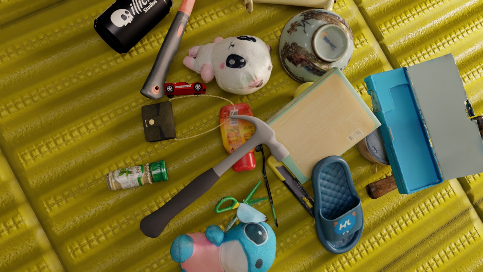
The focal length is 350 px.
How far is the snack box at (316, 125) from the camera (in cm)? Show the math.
Edge pixels: (282, 161), (364, 101)
True size ≈ 19.9 cm
Apparent size = √((364 - 282)² + (161 - 101)²) = 102 px
Distance = focal length · true size / apparent size = 350 · 19.9 / 102 = 68.3 cm
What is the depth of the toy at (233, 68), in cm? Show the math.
Edge pixels: (183, 63), (272, 63)
True size ≈ 17.7 cm
Apparent size = 272 - 183 = 89 px
Distance = focal length · true size / apparent size = 350 · 17.7 / 89 = 69.6 cm
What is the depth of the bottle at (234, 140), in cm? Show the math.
Edge pixels: (235, 103), (244, 170)
True size ≈ 13.5 cm
Apparent size = √((244 - 235)² + (170 - 103)²) = 68 px
Distance = focal length · true size / apparent size = 350 · 13.5 / 68 = 69.5 cm
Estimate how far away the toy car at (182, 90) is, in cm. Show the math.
Edge pixels: (164, 90), (206, 89)
True size ≈ 8.3 cm
Apparent size = √((206 - 164)² + (90 - 89)²) = 42 px
Distance = focal length · true size / apparent size = 350 · 8.3 / 42 = 69.2 cm
